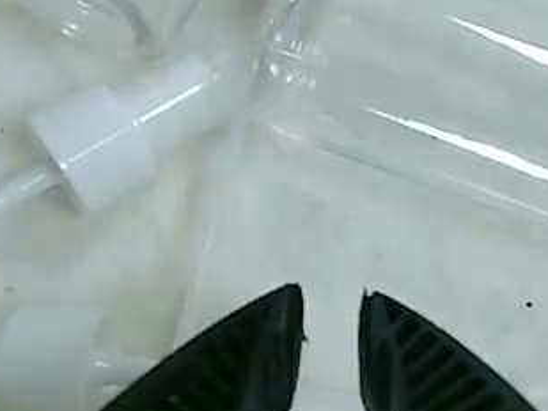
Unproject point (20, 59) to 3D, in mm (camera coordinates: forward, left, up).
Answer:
(197, 59, 34)

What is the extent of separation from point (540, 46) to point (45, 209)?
125mm

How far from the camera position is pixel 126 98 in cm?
18.1

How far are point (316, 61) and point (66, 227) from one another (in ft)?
0.229

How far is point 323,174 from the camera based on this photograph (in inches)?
7.44

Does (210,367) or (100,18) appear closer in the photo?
(210,367)

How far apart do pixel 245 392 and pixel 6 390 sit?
6.8cm

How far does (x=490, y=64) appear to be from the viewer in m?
0.196

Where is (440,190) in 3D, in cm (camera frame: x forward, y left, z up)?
(18.6, -3.9, 0.4)

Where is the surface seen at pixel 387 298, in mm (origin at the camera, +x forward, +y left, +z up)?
(139, -20, -16)

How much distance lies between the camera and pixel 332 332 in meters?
0.175

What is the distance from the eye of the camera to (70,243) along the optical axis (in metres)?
0.181

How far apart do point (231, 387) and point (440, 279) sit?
0.077 metres

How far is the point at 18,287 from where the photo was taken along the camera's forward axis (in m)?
0.177

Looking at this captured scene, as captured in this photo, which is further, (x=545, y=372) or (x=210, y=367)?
(x=545, y=372)

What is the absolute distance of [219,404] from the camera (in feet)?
0.365

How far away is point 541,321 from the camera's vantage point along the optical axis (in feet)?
0.574

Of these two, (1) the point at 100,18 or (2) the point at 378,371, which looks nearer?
(2) the point at 378,371

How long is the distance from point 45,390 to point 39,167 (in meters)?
0.052

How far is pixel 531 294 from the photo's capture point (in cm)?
17.7

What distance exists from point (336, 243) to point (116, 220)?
4.9 centimetres
